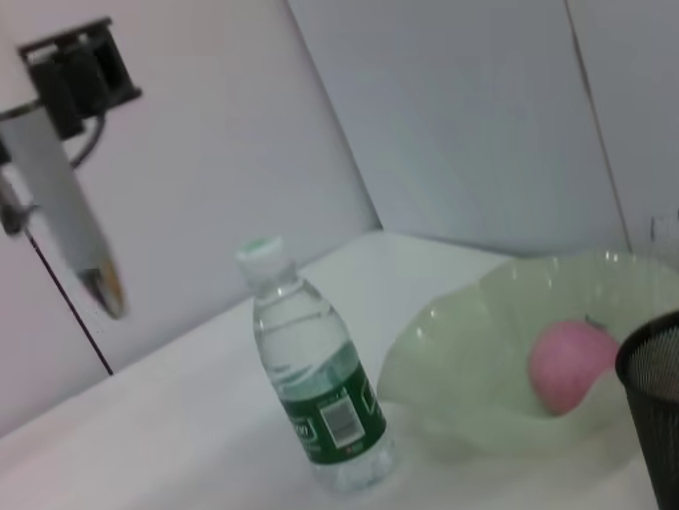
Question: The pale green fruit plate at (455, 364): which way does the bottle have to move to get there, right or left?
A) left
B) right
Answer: B

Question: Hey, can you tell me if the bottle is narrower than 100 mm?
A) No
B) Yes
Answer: B

